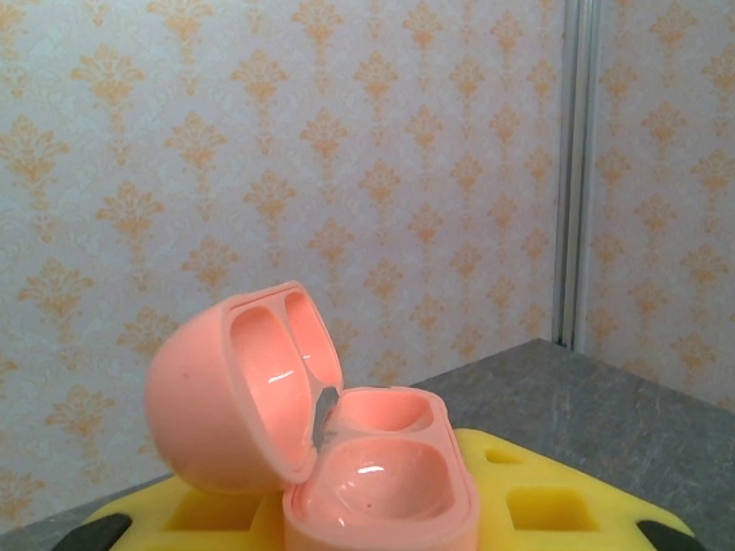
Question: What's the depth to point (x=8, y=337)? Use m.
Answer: 0.473 m.

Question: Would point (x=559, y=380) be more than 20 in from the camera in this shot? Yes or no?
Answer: Yes.

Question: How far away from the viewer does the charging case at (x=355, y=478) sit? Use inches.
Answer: 2.7 in.

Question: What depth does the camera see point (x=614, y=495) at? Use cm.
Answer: 6.8 cm.

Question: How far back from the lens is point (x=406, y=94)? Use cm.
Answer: 64.2 cm.

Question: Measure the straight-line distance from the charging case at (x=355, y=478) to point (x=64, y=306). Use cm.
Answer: 50.6 cm.

